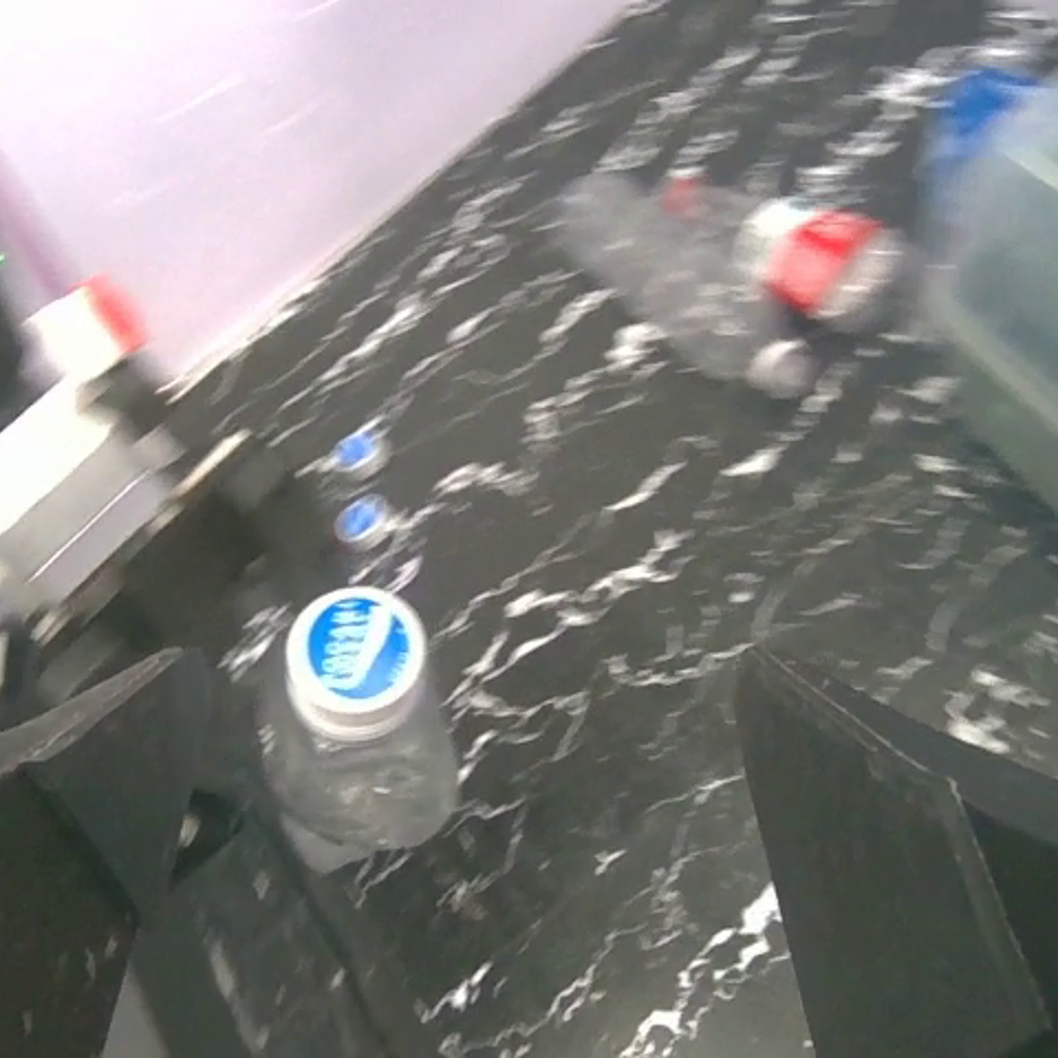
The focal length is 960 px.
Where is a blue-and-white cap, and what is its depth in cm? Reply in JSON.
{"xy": [353, 640], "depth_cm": 21.1}
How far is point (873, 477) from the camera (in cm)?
54.4
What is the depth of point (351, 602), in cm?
21.5
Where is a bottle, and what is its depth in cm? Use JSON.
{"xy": [633, 243], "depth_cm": 62.0}
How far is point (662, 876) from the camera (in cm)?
50.0
